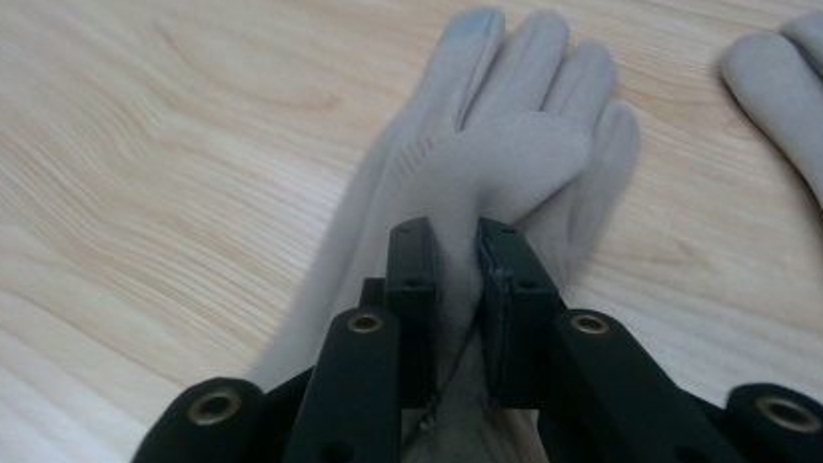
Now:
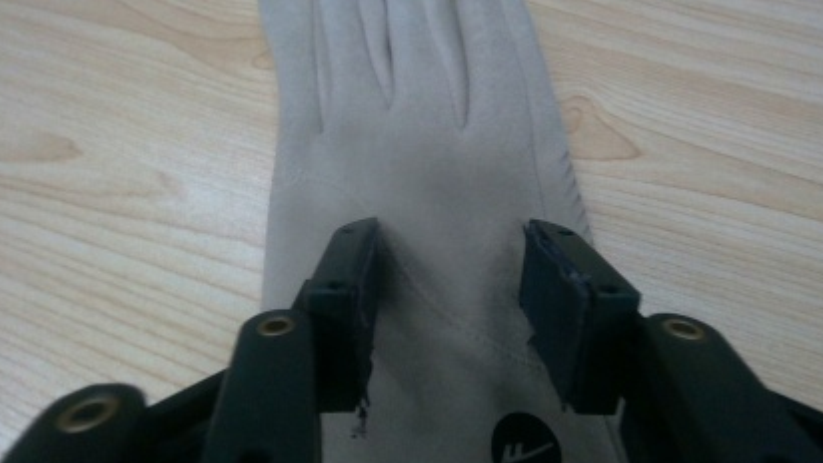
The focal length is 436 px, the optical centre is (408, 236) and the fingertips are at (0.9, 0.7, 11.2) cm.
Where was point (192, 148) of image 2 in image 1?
[701, 217]
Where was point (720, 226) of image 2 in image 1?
out of view
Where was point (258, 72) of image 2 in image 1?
[736, 141]
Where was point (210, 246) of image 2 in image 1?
[773, 331]
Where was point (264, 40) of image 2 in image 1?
[727, 107]
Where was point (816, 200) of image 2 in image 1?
out of view
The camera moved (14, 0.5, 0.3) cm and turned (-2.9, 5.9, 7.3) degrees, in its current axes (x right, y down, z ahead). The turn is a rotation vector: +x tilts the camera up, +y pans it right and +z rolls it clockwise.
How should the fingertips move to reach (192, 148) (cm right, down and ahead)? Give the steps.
In image 1: (701, 217)
Lens distortion: small
Without the rotation = (701, 217) rotated by (2.9, -5.9, -7.3) degrees = (636, 164)
Parallax in x = 636 - 192 = 444 px
Pixels from centre = 636 - 408 = 228 px
Depth = (focal length * move right - pixels from centre * move ahead) / parallax = (436 * 14 - 228 * 0.3) / 444 = (6104 - 68.4) / 444 = 6035.6 / 444 = 13.6 cm
Right of the camera = (x - centre x) * depth / focal length = (192 - 408) * 13.6 / 436 = -6.7 cm
Down from the camera = (y - centre y) * depth / focal length = (148 - 236) * 13.6 / 436 = -2.7 cm
Offset = (right, down, depth) - fingertips = (-6.7, -2.7, 13.6) - (0.9, 0.7, 11.2) = (-7.6, -3.4, 2.4) cm
Between the fingers? no
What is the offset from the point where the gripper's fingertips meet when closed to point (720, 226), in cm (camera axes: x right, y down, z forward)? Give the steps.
In image 1: out of view, so can't triangulate
Depth: about 12.4 cm
Right of the camera = (x - centre x) * depth / focal length = (720 - 408) * 12.4 / 436 = 8.9 cm
Down from the camera = (y - centre y) * depth / focal length = (226 - 236) * 12.4 / 436 = -0.3 cm
Offset = (right, down, depth) - fingertips = (8.9, -0.3, 12.4) - (0.9, 0.7, 11.2) = (8.0, -1.0, 1.2) cm
Between the fingers? no
